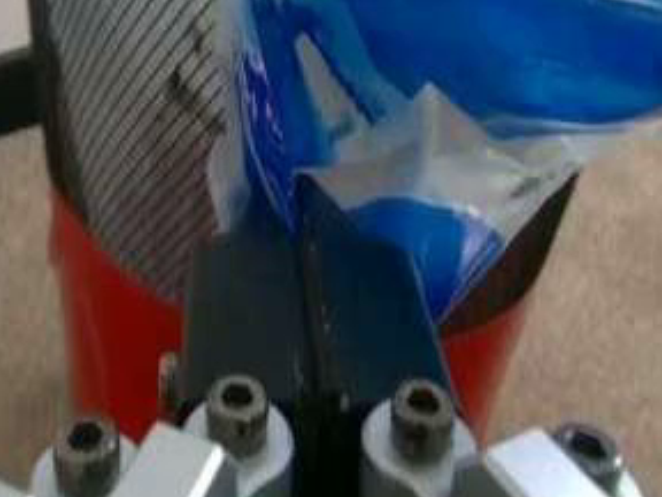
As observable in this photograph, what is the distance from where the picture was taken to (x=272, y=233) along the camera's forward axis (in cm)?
12.0

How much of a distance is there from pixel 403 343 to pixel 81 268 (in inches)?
7.33

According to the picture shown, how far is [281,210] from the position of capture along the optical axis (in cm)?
12.2

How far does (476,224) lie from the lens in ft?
0.410

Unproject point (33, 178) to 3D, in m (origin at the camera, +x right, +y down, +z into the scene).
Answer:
(-0.216, -0.038, 0.515)

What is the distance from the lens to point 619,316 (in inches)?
20.82

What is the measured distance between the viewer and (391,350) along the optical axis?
0.331 ft

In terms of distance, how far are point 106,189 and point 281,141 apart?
0.126m

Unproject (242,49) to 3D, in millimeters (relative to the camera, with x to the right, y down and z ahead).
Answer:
(-14, -23, 115)

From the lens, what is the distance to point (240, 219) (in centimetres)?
12.4

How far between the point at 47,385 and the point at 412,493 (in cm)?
36.2

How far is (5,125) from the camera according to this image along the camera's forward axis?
0.537 metres

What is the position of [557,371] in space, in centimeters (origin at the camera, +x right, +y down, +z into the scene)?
(13.6, 5.6, 48.0)

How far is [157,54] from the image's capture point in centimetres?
19.2

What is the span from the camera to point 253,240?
11.9cm
